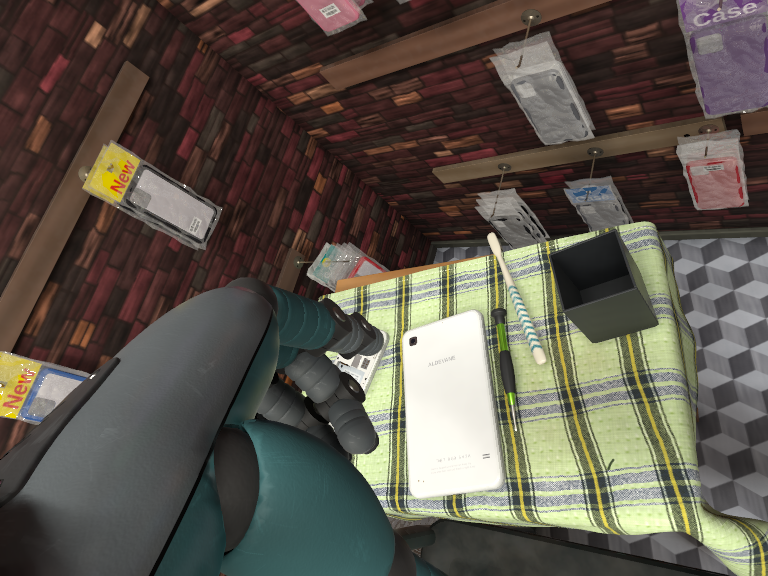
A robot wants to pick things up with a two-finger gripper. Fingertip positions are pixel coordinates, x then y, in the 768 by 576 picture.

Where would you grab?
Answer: [[495, 361], [521, 358]]

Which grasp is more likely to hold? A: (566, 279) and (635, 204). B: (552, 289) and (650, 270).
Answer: B

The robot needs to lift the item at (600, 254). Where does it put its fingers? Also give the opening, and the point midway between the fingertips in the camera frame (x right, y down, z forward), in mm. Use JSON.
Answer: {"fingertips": [[555, 299], [649, 268]], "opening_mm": 82, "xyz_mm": [192, -3, 452]}

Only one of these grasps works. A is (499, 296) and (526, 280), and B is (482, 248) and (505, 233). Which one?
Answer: A

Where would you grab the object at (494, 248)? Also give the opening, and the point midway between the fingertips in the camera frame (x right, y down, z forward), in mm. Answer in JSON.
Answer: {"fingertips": [[502, 300], [529, 286]], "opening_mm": 33, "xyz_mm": [145, 6, 561]}

